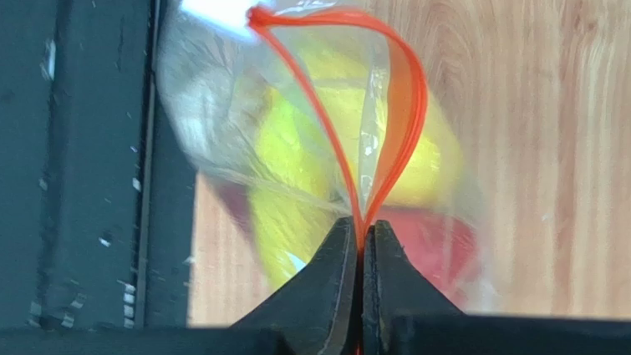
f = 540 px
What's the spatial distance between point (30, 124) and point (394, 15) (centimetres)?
26.2
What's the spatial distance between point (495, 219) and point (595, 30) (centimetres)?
15.9
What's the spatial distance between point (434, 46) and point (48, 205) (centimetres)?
29.0
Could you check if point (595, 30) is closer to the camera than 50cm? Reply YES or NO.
YES
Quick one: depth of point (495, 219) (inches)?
15.0
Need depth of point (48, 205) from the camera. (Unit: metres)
0.380
